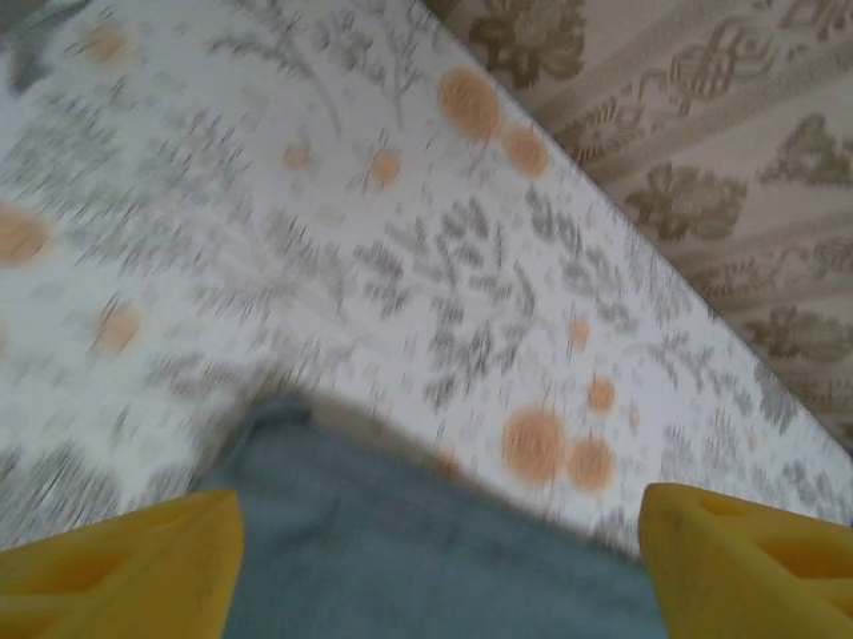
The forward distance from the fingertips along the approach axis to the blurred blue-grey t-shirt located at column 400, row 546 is 9.0 centimetres.
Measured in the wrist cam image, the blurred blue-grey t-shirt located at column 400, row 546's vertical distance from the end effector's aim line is 11.5 centimetres down.
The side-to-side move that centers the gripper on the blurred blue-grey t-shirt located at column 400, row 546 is 1.5 centimetres to the left.
